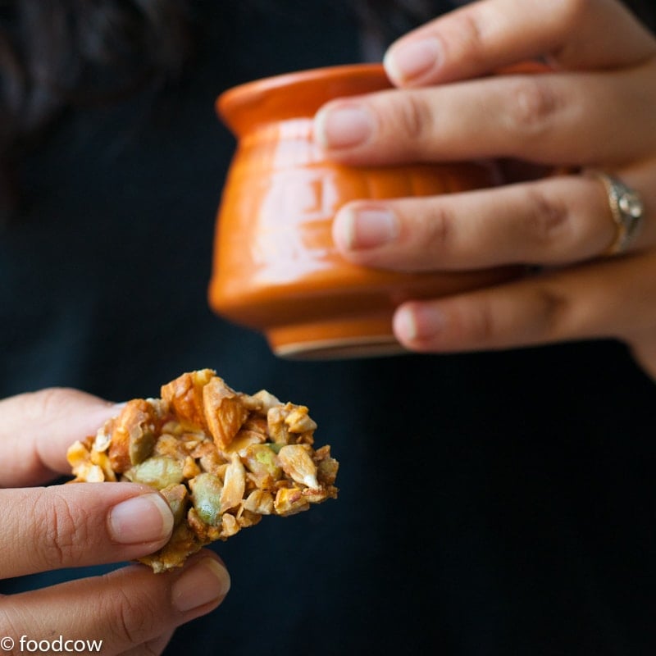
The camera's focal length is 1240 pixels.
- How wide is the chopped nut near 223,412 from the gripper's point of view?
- 0.3 inches.
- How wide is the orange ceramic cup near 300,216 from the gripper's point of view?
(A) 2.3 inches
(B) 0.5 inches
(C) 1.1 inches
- (A)
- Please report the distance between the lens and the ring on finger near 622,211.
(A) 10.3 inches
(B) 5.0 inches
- (A)
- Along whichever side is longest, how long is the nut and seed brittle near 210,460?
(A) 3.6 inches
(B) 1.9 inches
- (B)
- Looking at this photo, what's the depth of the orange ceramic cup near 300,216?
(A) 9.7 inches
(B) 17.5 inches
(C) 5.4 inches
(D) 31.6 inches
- (A)
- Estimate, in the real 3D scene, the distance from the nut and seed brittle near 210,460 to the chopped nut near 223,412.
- 0.4 inches.
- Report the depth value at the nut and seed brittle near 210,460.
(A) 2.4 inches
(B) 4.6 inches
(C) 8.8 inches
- (C)
